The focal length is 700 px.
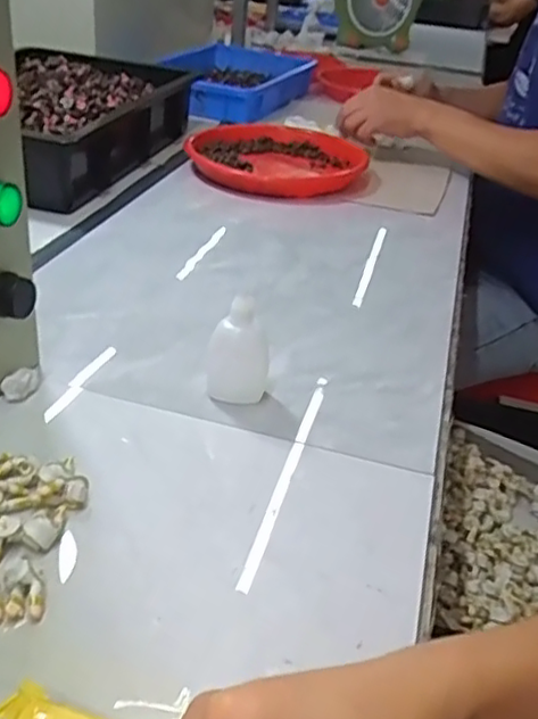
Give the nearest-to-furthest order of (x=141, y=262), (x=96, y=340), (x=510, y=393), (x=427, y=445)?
(x=427, y=445) → (x=96, y=340) → (x=141, y=262) → (x=510, y=393)

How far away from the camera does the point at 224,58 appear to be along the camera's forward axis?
1588 millimetres

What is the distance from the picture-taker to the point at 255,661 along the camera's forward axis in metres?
0.344

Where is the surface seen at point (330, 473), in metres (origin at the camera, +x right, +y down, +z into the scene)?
(0.041, 0.077, 0.473)

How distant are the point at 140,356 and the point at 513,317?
0.775 metres

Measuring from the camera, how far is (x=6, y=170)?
447 millimetres

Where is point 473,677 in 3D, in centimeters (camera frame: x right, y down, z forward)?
(7.5, 11.6, 25.8)

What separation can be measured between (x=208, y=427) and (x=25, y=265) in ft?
0.562

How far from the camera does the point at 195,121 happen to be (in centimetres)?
122.9

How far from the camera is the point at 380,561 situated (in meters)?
0.409

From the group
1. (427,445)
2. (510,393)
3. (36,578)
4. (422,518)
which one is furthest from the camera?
(510,393)

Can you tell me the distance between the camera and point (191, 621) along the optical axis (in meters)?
0.358

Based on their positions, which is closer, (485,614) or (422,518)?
(422,518)

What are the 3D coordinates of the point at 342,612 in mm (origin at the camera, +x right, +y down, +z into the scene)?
(39, 135, 375)

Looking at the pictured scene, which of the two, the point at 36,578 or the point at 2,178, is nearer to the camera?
the point at 36,578

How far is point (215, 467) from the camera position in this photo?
46.7cm

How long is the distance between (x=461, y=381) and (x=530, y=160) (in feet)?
1.225

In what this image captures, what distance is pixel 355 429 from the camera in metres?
0.512

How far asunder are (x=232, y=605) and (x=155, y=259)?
1.455 feet

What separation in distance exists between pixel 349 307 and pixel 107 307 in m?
0.225

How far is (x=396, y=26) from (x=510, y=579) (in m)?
1.796

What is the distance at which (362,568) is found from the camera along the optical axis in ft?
1.327

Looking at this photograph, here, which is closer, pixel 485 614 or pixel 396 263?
pixel 485 614
